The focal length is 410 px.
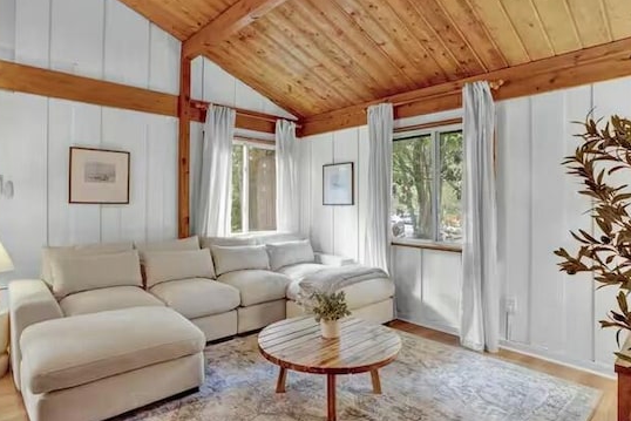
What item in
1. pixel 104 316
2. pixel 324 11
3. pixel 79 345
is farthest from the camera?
pixel 324 11

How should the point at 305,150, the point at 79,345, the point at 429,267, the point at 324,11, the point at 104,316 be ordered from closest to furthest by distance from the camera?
the point at 79,345 < the point at 104,316 < the point at 324,11 < the point at 429,267 < the point at 305,150

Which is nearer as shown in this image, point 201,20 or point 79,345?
point 79,345

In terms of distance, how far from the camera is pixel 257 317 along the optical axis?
3906 millimetres

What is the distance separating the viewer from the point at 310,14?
11.9 ft

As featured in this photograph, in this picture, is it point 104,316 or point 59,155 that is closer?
point 104,316

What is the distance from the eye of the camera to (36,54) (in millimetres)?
3665

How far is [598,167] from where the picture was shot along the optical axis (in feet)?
10.2

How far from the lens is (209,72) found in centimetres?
481

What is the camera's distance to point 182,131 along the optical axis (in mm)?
4509

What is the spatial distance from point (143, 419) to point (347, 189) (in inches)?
131

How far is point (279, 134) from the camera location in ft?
17.4

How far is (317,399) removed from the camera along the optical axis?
2.59m

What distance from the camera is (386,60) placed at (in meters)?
3.91

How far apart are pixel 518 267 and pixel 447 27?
210 centimetres

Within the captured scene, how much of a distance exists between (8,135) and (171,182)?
1.46 meters

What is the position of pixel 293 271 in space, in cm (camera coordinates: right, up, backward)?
(-24, -68, -447)

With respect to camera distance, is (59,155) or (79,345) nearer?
(79,345)

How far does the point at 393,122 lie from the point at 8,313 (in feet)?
12.6

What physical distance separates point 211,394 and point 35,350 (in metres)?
1.05

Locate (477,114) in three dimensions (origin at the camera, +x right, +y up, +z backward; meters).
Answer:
(1.44, 0.85, -3.59)

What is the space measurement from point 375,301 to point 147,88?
10.6ft

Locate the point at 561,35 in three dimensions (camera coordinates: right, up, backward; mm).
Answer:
(1815, 1287, -3010)
